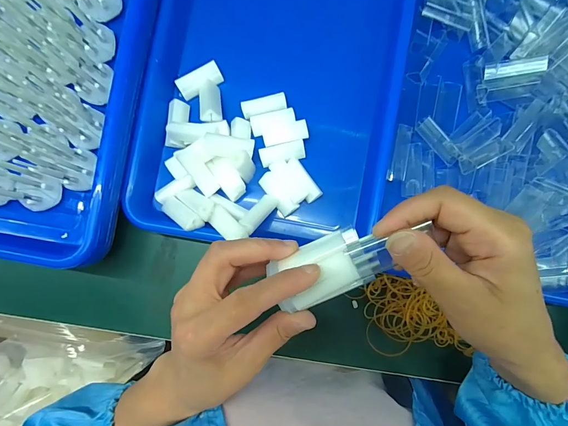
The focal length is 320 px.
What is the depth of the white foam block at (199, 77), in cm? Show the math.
Opposite edges: (179, 92), (220, 70)
Actual size ≈ 4.7 cm
Size in the image = √((220 - 179)² + (92 - 70)²) = 47 px
Distance = focal length · actual size / size in the image = 320 · 4.7 / 47 = 32.0 cm
